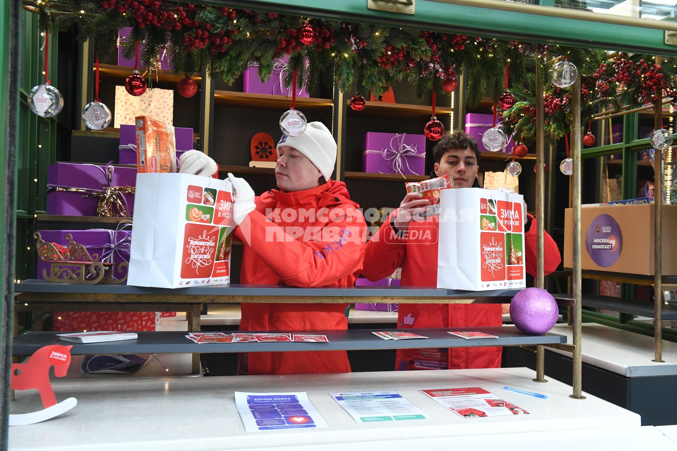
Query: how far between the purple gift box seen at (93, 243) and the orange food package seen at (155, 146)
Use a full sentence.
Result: The vector from the purple gift box seen at (93, 243) to the orange food package seen at (155, 146) has a length of 1.6 ft.
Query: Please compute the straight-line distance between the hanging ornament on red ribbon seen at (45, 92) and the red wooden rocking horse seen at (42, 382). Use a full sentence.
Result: The segment joining the hanging ornament on red ribbon seen at (45, 92) and the red wooden rocking horse seen at (42, 382) has a length of 2.6 ft.
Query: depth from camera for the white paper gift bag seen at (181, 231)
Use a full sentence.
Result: The depth of the white paper gift bag seen at (181, 231) is 6.9 ft.
